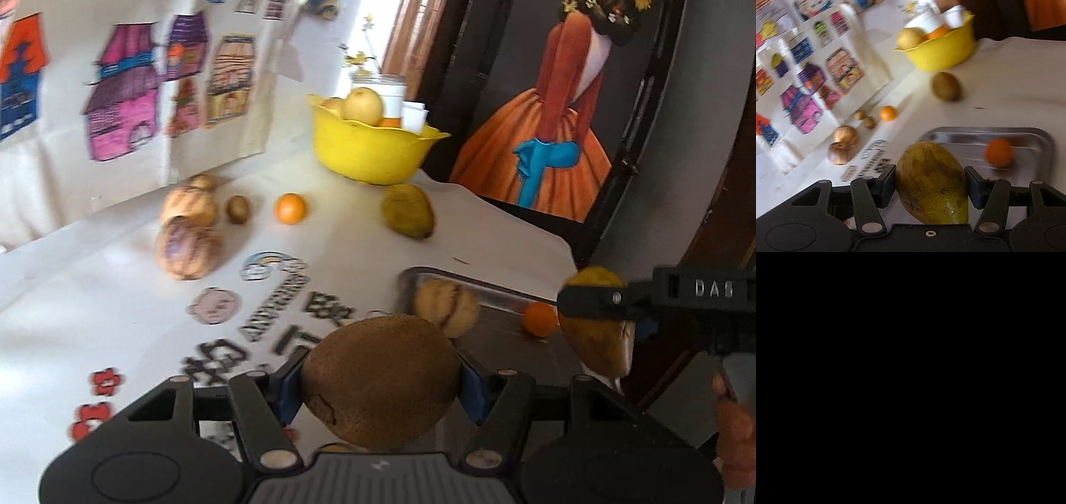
Quick one: depth of the tray @ 1035,133, in cm?
Answer: About 19.5 cm
I'd like the distance from the camera to the orange @ 998,153. In cm, please.
Answer: About 19.8 cm
Which sits closer to the camera, the spot at 969,34 or the yellow-green mango @ 932,182, in this frame?
Answer: The yellow-green mango @ 932,182
Which of the spot at 826,124 or the spot at 1029,96 is the shorter distance from the camera?
Answer: The spot at 1029,96
Need the farther of the spot at 966,156 and the spot at 823,38 from the camera.
Answer: The spot at 823,38
Which is farther away in this picture, the spot at 969,72 or the spot at 931,174?
Answer: The spot at 969,72
Between the yellow-green mango @ 932,182 and the spot at 931,174, what's the distance, in cm?
Answer: About 0.5 cm
